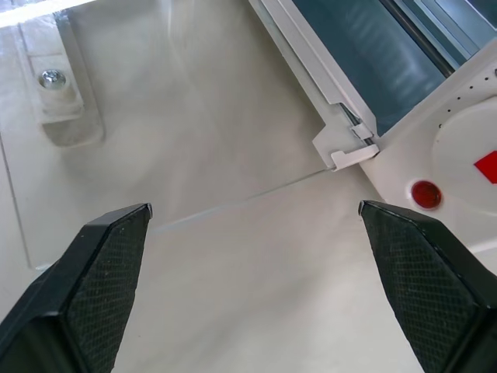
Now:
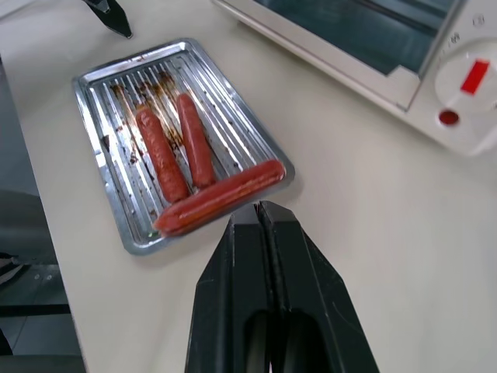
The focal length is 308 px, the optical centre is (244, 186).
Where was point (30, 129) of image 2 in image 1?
out of view
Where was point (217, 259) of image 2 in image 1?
on the gripper
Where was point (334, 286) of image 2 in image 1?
on the gripper
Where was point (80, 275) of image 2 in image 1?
out of view
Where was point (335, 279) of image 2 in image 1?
on the gripper
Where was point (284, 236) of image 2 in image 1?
on the gripper
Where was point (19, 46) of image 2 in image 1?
out of view
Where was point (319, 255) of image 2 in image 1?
on the gripper
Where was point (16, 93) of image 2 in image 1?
out of view
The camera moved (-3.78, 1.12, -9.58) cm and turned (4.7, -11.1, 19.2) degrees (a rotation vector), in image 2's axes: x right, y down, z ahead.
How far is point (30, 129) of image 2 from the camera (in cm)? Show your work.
Match in image 1: out of view, so can't triangulate
Estimated depth ≈ 31.8 cm
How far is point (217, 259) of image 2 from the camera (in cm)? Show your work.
Match in image 1: it moves with the camera, so can't triangulate
Estimated depth ≈ 7.0 cm
